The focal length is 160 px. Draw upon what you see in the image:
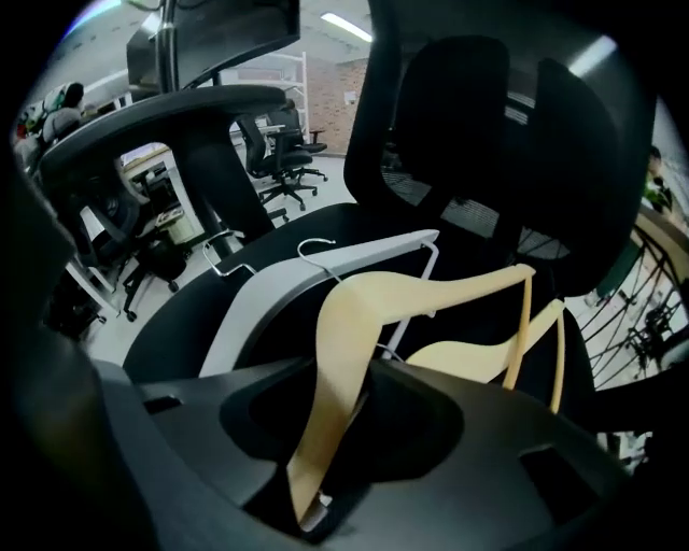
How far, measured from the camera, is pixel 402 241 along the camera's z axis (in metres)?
0.198

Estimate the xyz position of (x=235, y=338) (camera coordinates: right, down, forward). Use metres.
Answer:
(-0.079, 0.048, 0.102)

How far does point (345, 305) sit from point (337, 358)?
37 millimetres

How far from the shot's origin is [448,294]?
0.121 m

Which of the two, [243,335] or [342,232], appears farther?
[342,232]

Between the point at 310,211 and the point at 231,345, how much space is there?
1447 millimetres

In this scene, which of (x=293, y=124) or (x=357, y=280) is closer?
(x=357, y=280)

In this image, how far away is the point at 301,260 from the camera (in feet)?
0.508

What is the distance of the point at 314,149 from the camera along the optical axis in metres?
1.735

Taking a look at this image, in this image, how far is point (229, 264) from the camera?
16.1 cm

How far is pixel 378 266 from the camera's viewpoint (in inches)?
7.00

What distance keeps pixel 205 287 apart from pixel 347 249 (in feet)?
0.509

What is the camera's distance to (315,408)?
8.1 cm

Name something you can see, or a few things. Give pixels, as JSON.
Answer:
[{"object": "white hanger", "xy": [279, 291]}]

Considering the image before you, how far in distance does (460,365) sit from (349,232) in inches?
7.58

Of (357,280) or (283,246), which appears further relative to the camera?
(283,246)

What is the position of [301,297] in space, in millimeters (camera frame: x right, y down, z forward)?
(-35, 21, 136)

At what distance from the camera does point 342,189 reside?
1.827 m
